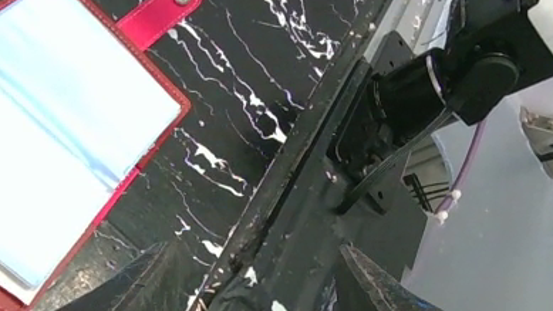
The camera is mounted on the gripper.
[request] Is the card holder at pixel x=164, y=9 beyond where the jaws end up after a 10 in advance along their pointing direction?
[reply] No
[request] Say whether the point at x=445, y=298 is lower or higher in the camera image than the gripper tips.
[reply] Lower
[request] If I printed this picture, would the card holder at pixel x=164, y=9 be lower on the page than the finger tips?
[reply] No
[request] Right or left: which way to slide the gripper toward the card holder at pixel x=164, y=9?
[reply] Left
